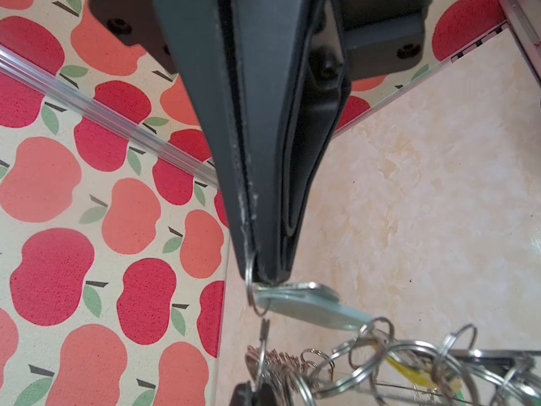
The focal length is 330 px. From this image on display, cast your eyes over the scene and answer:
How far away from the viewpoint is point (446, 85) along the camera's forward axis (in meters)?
0.595

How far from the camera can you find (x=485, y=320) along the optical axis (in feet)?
1.378

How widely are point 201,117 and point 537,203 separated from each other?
1.600 ft

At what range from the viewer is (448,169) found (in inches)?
20.92

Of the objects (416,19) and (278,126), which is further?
(416,19)

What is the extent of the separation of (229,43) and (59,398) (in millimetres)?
716

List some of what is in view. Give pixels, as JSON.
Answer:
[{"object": "pale mint tag", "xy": [341, 318]}, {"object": "keys", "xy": [299, 298]}]

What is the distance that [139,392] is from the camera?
2.169 ft

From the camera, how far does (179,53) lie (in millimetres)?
90

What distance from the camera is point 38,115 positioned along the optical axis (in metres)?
0.710

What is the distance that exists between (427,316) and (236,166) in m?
0.473

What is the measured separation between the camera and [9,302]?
56.9cm

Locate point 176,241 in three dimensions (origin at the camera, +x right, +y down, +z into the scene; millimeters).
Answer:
(-251, 95, 853)

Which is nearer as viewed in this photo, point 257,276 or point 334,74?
point 257,276

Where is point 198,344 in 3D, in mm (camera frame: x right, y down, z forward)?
(-179, 325, 789)

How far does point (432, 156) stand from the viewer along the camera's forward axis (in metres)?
0.559

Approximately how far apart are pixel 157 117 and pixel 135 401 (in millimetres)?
612

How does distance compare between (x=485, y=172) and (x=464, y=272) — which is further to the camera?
(x=485, y=172)
